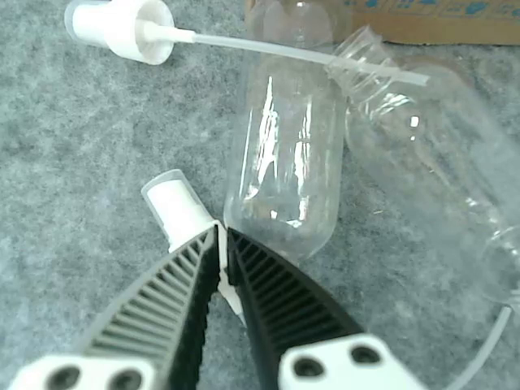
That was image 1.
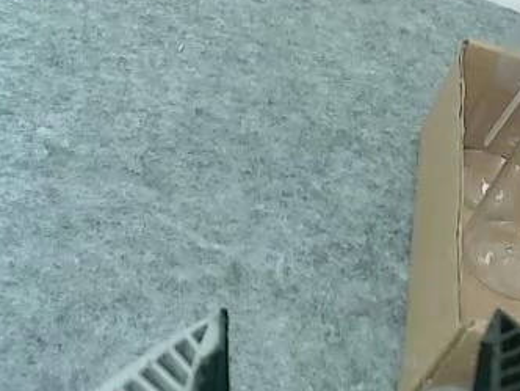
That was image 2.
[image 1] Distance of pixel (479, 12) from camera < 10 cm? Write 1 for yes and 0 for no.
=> 0
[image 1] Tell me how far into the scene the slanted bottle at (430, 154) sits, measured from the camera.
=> Approximately 15.1 cm.
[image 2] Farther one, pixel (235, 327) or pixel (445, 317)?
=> Pixel (235, 327) is more distant.
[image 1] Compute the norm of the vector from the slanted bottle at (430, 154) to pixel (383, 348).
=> I get 9.9 cm.
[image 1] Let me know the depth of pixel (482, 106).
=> 15.7 cm or so.
